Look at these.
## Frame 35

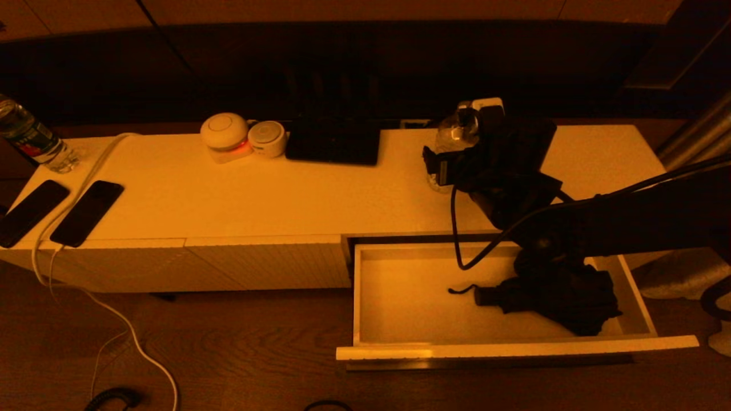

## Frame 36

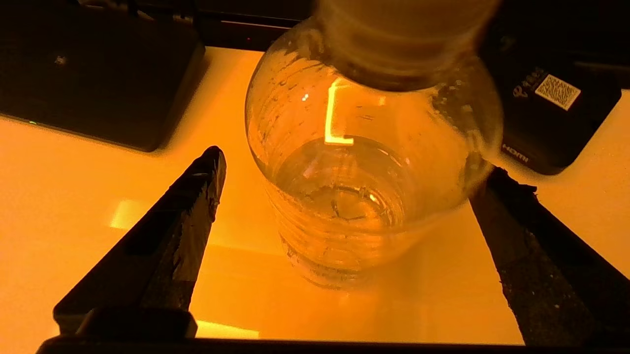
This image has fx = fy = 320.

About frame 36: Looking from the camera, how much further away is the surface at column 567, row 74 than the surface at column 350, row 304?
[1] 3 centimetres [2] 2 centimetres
1
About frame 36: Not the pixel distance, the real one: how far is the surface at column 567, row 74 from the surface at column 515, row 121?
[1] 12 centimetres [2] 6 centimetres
2
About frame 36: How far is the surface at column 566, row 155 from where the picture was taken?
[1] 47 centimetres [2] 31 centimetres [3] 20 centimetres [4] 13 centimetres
3
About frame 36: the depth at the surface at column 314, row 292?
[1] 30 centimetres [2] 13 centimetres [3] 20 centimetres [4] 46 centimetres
3
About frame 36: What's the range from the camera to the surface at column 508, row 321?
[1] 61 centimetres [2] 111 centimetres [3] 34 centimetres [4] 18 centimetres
4
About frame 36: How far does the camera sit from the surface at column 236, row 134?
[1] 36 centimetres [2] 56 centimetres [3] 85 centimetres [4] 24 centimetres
4
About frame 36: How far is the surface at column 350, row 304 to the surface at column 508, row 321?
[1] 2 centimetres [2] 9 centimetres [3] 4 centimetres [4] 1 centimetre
2
